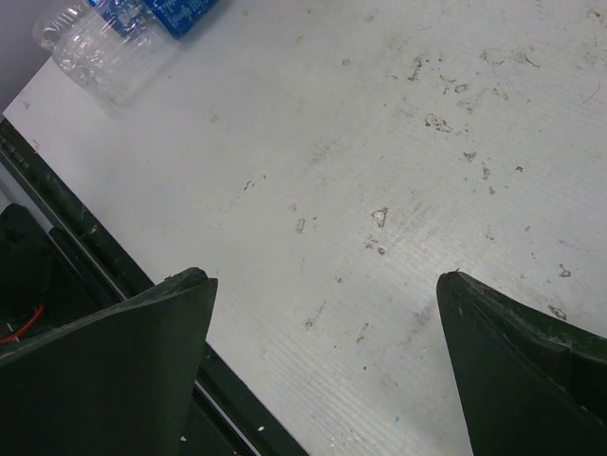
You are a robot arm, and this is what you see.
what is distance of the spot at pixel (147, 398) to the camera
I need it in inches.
The spot at pixel (147, 398) sits about 4.0 in away.

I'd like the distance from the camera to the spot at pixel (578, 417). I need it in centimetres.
Around 6.4 cm.

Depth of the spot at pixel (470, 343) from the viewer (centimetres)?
Maybe 11.4 cm.

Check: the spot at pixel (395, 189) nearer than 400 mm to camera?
yes

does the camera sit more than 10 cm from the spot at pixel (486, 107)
yes

